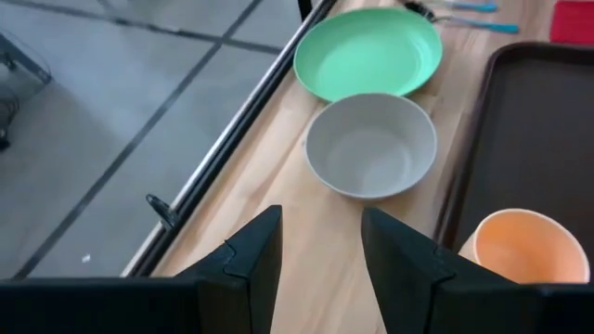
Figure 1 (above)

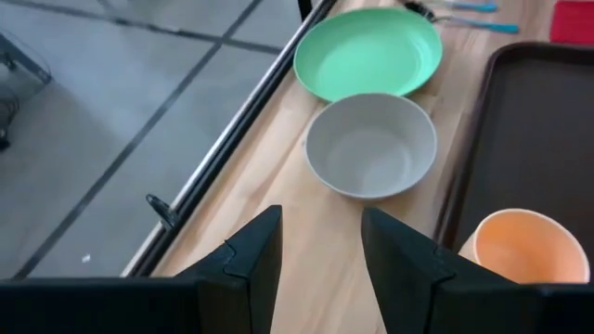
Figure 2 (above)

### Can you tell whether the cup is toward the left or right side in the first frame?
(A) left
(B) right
(B)

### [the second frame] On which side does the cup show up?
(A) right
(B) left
(A)

